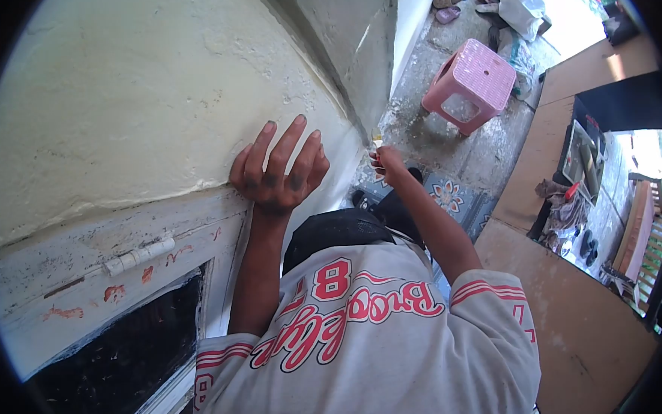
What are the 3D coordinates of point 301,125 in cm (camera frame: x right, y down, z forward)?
(-3.1, -8.6, 23.3)

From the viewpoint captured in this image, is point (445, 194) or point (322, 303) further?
point (445, 194)

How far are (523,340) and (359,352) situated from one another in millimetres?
195

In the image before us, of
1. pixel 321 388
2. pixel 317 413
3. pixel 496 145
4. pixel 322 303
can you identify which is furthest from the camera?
pixel 496 145

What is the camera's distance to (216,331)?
402mm

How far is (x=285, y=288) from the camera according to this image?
407mm

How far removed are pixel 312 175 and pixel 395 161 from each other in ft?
1.002

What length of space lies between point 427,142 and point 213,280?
1.277m

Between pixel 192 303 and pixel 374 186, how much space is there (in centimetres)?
119.1

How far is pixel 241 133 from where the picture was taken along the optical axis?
224 mm

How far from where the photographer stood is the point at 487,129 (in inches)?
44.66

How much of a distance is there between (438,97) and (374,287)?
1.071m

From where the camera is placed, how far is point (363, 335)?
22.7 cm

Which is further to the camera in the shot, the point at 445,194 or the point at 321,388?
the point at 445,194

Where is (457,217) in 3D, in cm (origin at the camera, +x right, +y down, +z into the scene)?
(76.4, 6.4, 125.5)

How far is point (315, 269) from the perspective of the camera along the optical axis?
1.290ft

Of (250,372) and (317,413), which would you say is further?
(250,372)

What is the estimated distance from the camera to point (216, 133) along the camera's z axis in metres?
0.186

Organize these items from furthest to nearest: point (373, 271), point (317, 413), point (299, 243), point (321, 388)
point (299, 243) → point (373, 271) → point (321, 388) → point (317, 413)

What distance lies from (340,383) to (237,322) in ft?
0.803

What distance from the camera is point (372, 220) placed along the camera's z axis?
0.444 metres

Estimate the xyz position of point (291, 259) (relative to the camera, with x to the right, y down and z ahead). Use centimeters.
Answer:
(-7.5, 10.0, 42.9)

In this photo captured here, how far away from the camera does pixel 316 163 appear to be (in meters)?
0.268
